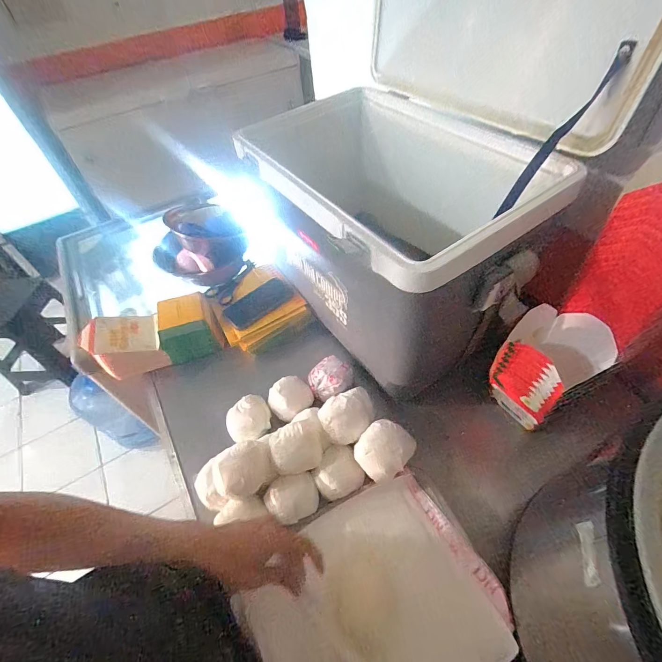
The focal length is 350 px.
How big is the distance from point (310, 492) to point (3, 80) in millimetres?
2405

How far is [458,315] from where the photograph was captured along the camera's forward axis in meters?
0.521

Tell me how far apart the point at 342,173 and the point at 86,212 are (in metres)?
1.761

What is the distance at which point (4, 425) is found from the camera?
158.8 centimetres

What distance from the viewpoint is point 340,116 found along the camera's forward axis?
2.246 ft

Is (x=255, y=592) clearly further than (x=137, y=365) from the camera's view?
No

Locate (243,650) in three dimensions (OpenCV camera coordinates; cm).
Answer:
(-9.9, 36.0, 39.6)

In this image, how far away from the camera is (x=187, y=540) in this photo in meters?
0.429

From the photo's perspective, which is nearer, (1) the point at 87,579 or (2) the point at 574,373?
(1) the point at 87,579

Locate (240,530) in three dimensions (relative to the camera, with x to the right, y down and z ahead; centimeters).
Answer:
(-11.4, 25.2, 44.4)

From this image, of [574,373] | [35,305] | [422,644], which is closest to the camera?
[422,644]

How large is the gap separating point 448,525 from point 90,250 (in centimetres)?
114.4

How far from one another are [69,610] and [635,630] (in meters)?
0.598

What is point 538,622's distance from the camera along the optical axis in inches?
16.30

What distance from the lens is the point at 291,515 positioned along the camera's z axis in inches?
20.51

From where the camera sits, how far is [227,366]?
760mm

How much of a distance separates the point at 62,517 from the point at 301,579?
281 millimetres

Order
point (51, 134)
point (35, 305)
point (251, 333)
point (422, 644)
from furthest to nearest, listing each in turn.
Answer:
point (51, 134) > point (35, 305) > point (251, 333) > point (422, 644)

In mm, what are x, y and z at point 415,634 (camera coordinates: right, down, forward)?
(104, 372, 431)

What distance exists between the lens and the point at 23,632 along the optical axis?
0.352 meters

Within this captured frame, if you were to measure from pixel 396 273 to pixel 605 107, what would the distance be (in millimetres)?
326

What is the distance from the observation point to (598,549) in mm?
425
